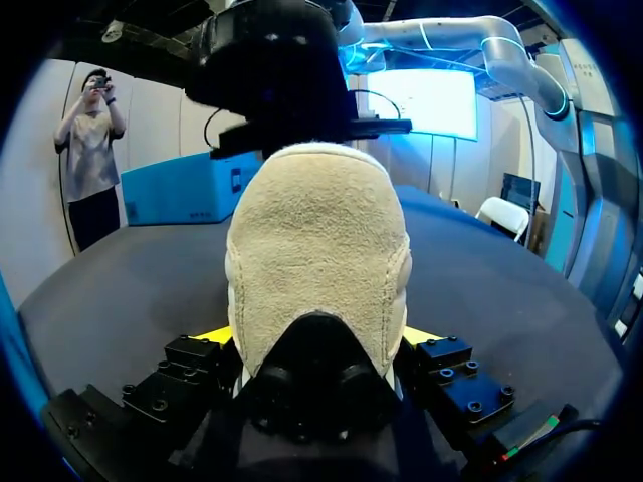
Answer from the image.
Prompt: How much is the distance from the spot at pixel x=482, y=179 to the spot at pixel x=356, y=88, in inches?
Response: 69.8 inches.

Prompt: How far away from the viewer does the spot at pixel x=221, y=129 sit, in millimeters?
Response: 2166 millimeters.

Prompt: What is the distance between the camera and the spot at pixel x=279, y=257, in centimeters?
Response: 7.2 centimeters.

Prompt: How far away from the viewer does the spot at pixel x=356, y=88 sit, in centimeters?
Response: 185.1 centimeters.

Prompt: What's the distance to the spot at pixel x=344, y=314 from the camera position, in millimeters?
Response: 69 millimeters.

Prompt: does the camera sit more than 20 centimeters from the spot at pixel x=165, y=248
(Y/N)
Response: Y.

